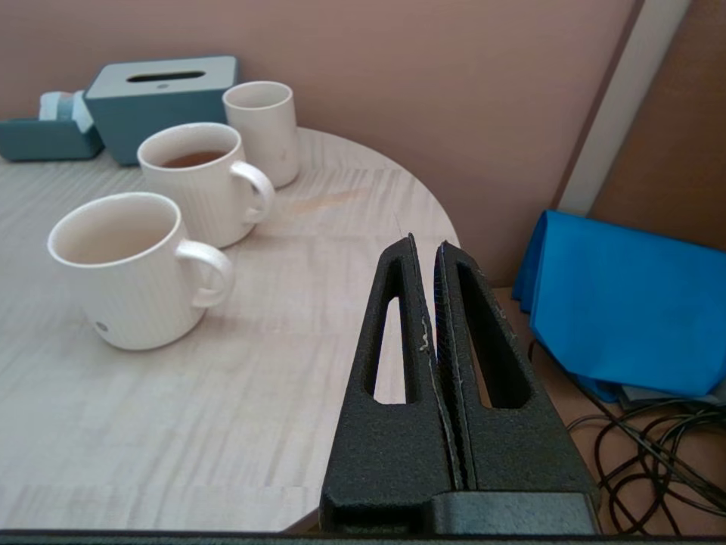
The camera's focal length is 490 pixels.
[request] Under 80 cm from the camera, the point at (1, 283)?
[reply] yes
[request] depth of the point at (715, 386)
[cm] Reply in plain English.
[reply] The point at (715, 386) appears at a camera distance of 67.7 cm.
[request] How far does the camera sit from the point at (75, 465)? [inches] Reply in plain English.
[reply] The point at (75, 465) has a depth from the camera of 13.3 in.
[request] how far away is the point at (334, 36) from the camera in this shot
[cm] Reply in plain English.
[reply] The distance from the camera to the point at (334, 36) is 65.7 cm.
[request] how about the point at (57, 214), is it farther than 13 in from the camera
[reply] yes
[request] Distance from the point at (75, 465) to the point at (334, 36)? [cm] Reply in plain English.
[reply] Between the point at (334, 36) and the point at (75, 465), the distance is 57.3 cm.
